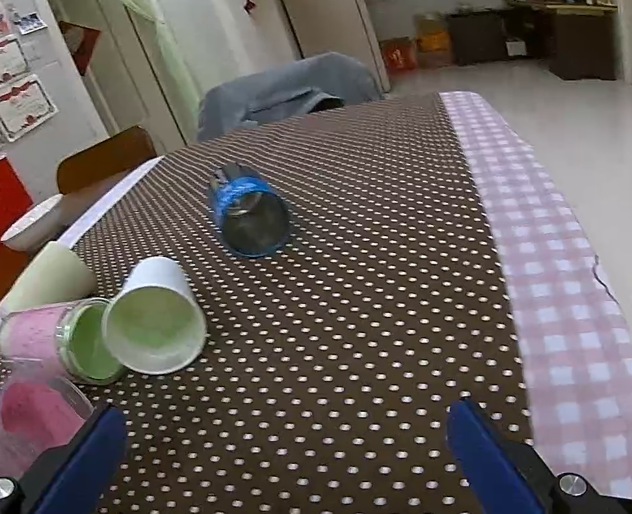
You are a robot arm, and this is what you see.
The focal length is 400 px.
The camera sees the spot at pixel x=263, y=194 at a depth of 0.350m.
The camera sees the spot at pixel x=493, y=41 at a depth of 3.891m.
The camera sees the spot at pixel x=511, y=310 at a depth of 0.237m.
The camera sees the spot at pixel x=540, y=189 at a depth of 0.342m.
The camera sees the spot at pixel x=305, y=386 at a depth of 0.237m.
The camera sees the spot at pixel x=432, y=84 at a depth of 3.605m.
